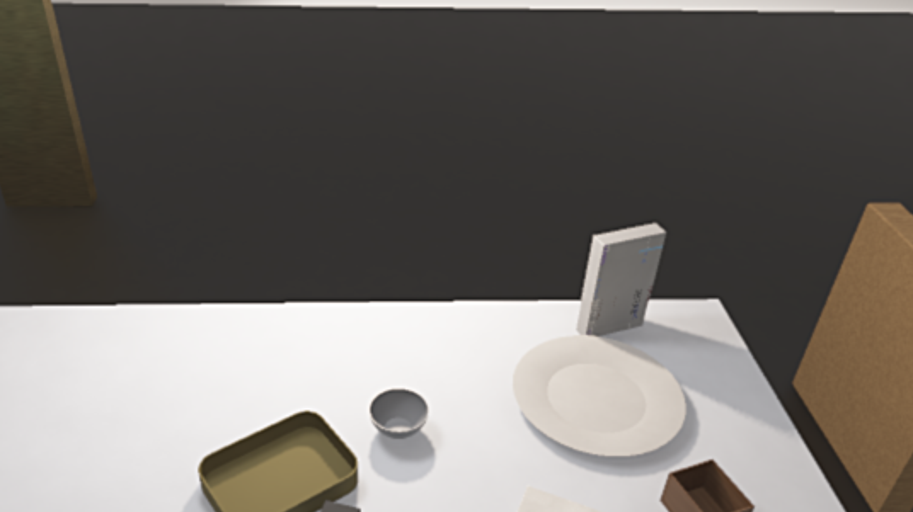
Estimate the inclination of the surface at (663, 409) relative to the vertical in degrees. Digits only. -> 77
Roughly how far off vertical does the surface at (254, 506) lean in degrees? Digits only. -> 90
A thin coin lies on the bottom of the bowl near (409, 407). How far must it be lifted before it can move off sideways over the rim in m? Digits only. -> 0.04
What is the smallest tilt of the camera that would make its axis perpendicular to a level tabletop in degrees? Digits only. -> 56
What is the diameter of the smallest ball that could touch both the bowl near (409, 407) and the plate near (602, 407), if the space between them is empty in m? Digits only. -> 0.13
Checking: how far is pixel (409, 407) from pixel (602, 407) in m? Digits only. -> 0.27
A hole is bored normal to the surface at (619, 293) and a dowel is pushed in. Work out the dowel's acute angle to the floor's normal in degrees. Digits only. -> 90
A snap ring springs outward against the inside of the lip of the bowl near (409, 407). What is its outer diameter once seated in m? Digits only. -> 0.08
